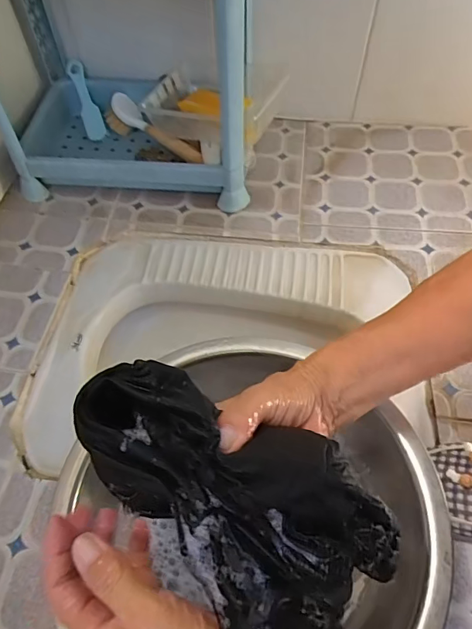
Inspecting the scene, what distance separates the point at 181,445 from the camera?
0.864ft

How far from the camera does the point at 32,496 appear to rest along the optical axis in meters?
0.49

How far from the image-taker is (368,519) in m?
0.29

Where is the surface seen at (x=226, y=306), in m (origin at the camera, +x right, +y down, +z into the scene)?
(-0.015, -0.012, 0.684)

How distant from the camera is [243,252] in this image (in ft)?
2.26

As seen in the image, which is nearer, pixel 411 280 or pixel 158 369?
pixel 158 369

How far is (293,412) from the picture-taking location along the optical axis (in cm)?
32.4

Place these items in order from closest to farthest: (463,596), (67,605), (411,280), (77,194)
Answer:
1. (67,605)
2. (463,596)
3. (411,280)
4. (77,194)

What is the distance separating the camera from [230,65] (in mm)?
584

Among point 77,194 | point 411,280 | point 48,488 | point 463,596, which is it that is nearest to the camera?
point 463,596

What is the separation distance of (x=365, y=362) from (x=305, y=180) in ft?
1.66

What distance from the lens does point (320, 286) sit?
64.8 cm

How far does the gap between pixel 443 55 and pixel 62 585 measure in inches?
38.91

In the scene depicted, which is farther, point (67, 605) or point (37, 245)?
point (37, 245)

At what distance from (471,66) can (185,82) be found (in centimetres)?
53.9

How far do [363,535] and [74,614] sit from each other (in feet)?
0.61

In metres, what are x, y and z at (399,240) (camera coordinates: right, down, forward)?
(0.248, -0.111, 0.683)

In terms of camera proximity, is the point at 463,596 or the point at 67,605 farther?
the point at 463,596

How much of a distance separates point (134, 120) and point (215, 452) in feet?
2.36

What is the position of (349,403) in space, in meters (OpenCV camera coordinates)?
(0.088, 0.069, 0.349)

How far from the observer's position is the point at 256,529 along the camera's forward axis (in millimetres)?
273

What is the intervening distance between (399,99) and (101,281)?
0.74m

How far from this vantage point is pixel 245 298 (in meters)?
0.66
